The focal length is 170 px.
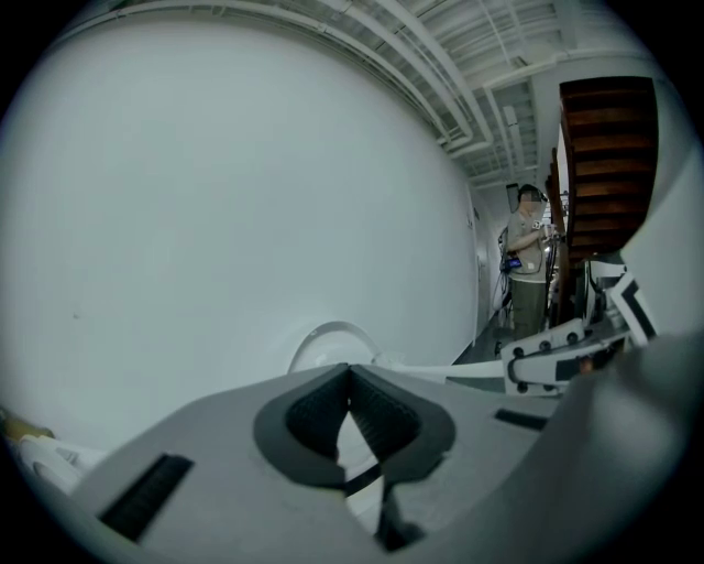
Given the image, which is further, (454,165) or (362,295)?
(454,165)

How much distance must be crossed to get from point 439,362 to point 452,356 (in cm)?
30.7

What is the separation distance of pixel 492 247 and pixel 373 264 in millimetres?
3456

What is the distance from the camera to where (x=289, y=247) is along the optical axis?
44.7 cm

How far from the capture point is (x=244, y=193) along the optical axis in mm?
368

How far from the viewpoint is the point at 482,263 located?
1.999 meters

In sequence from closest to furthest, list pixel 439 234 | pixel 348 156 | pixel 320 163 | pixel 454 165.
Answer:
1. pixel 320 163
2. pixel 348 156
3. pixel 439 234
4. pixel 454 165

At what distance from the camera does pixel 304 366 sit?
1.288 feet

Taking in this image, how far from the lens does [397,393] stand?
2.70 inches

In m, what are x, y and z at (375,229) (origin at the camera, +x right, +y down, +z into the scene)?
(0.104, -0.215, 0.656)

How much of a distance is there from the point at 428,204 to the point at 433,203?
103 mm

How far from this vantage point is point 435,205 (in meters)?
1.039

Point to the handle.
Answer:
(440, 372)

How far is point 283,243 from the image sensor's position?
0.436m

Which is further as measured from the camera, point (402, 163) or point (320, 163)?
point (402, 163)

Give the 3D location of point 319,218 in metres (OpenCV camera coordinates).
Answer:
(-0.097, -0.202, 0.503)

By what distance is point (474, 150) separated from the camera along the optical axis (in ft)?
4.076

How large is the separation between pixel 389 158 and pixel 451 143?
1259mm
